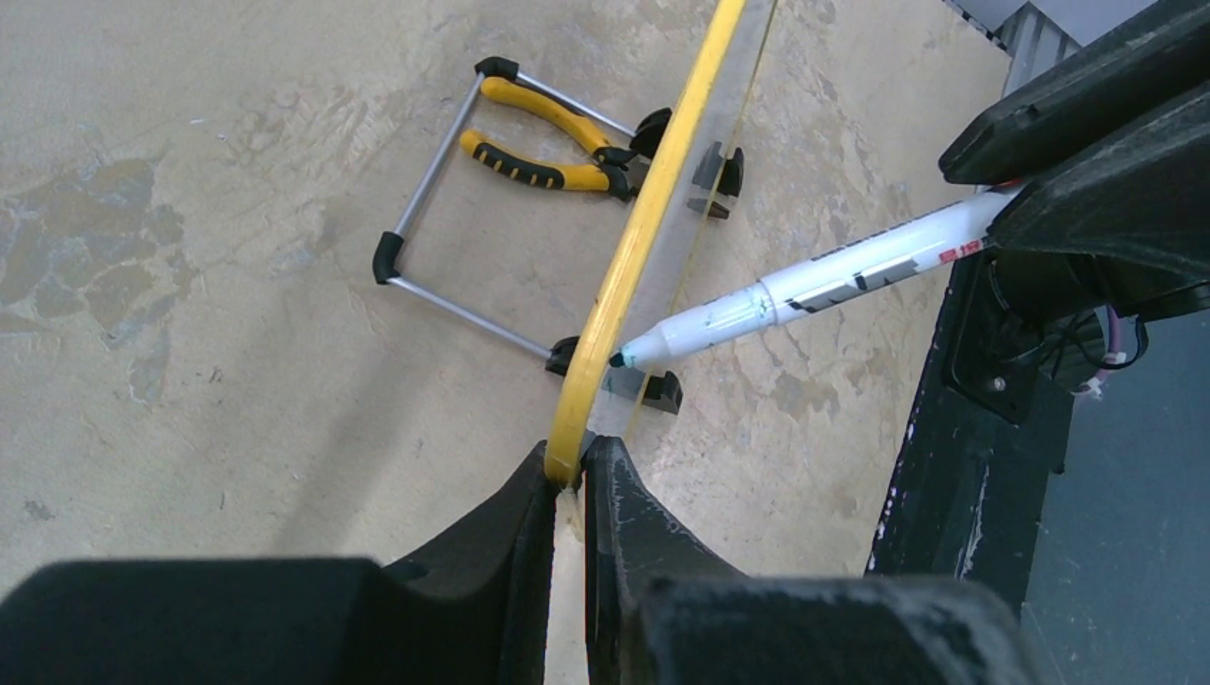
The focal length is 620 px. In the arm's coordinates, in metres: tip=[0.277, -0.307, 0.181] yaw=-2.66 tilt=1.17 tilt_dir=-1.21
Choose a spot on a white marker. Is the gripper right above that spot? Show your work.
White marker: pixel (943, 236)
Going straight down, the gripper lands at: (497, 496)
Error right in the picture ≈ 0.050 m
Error up in the picture ≈ 0.030 m
Picture right, in the arm's axes = (cos(yaw), sin(yaw)) = (cos(-2.66), sin(-2.66)) = (-0.886, -0.463)
Picture up, in the arm's axes = (-sin(yaw), cos(yaw)) = (0.463, -0.886)
Move = error right · picture right + error up · picture up = 0.050 · (-0.886, -0.463) + 0.030 · (0.463, -0.886) = (-0.030, -0.050) m
New position = tip + move = (0.277, -0.307) + (-0.030, -0.050) = (0.247, -0.357) m
Length of the move = √((-0.030)² + (-0.050)²) = 0.058 m
Lined up (within 0.02 m)? 0.058 ≥ 0.02, so no
